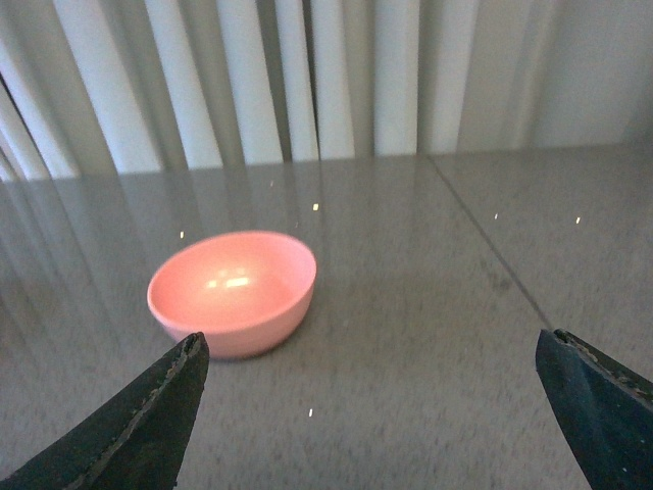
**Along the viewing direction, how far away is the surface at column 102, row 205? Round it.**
approx. 59 cm

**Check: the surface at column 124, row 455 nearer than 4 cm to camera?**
no

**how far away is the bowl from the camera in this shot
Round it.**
approx. 39 cm

